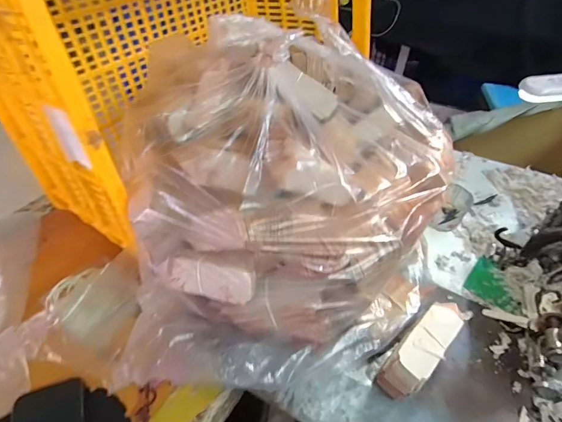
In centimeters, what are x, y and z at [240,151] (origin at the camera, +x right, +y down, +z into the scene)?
(-4.5, -6.7, 40.8)

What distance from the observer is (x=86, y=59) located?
0.61 m

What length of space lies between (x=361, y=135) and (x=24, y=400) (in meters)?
0.53

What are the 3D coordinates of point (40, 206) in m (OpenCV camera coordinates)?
(-0.438, -0.010, 0.670)

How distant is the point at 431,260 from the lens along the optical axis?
0.56m

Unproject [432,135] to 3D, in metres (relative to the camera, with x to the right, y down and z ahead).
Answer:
(0.188, -0.094, 0.454)

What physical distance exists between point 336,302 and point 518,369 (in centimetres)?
26.4

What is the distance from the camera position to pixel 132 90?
691mm

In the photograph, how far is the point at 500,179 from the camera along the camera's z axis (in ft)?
2.26

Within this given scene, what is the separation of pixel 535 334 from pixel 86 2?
801 millimetres

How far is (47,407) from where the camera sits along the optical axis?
1.465ft

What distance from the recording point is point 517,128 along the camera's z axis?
1.22m

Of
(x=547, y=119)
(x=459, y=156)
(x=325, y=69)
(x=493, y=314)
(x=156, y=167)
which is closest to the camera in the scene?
(x=156, y=167)

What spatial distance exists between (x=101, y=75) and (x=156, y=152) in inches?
13.17

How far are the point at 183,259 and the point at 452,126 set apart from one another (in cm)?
89.6

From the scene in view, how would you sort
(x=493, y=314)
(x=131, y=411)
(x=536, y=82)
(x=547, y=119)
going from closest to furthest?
(x=536, y=82) < (x=131, y=411) < (x=493, y=314) < (x=547, y=119)

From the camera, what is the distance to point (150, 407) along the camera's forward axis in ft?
1.49

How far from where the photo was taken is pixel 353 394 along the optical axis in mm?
433

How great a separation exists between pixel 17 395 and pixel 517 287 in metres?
0.67

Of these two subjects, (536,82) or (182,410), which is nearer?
(536,82)

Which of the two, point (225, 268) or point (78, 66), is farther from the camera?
point (78, 66)

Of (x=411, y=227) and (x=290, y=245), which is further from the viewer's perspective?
(x=411, y=227)

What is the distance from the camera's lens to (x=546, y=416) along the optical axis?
1.415ft
